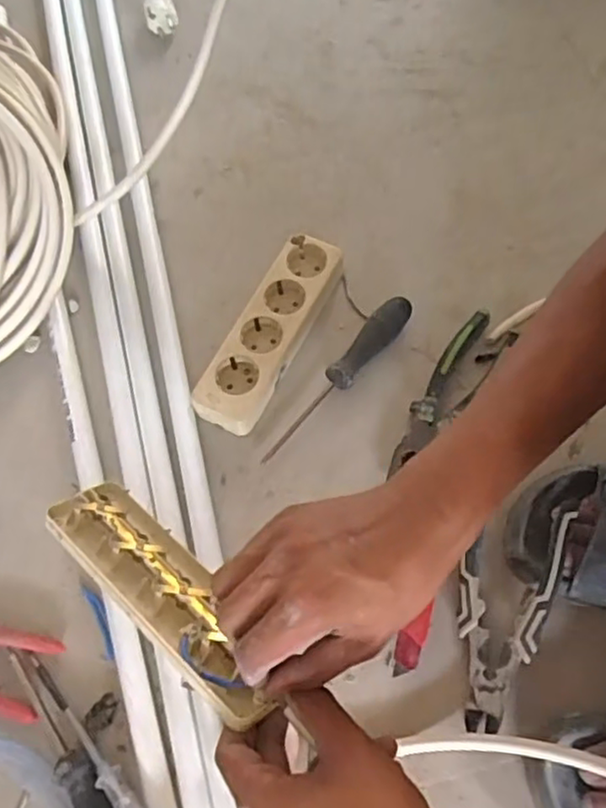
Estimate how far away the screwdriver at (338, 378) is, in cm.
58.0
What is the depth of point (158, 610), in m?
0.393
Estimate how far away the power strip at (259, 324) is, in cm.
60.0
